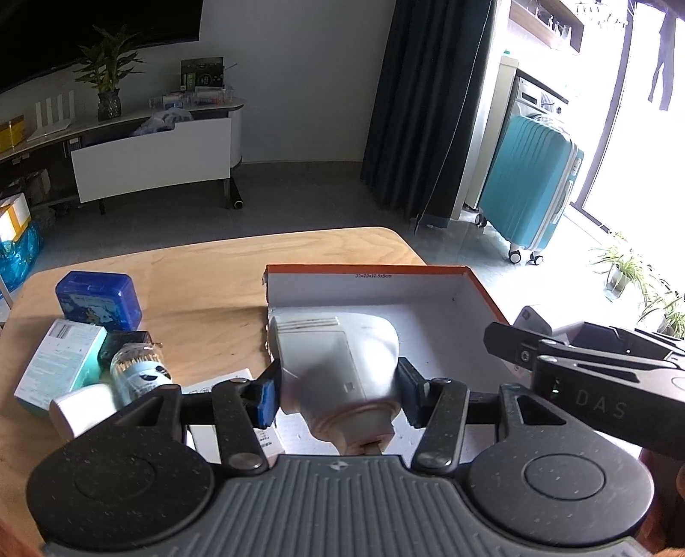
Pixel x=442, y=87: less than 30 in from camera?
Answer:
no
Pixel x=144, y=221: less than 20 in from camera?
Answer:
no
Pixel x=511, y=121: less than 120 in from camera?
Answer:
yes
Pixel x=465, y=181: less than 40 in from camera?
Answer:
no
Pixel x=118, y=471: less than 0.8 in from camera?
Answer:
no
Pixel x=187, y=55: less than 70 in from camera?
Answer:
yes
